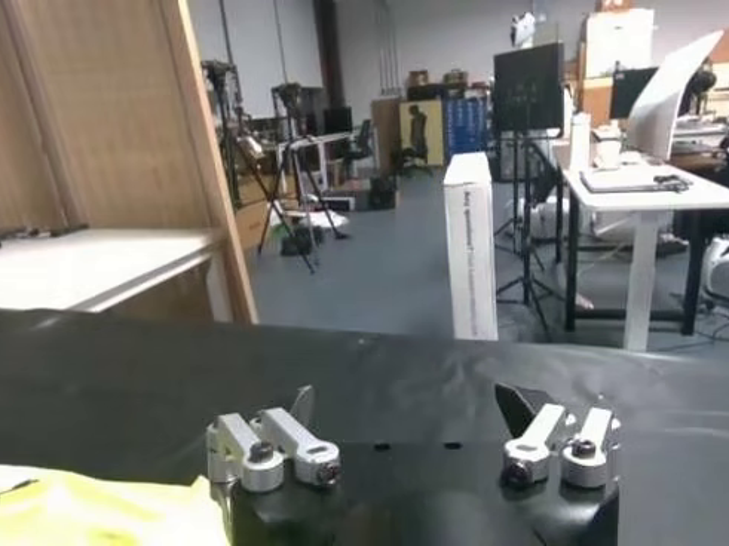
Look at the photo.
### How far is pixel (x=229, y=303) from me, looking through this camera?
It's 146.4 cm away.

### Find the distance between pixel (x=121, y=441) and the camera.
Depth: 48.2 cm.

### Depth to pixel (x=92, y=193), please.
Depth: 171.6 cm.

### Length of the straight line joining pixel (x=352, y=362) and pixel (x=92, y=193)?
Straight line: 151.0 cm.

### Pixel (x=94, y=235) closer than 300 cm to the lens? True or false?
True.

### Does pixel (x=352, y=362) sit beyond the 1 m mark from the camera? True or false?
False.

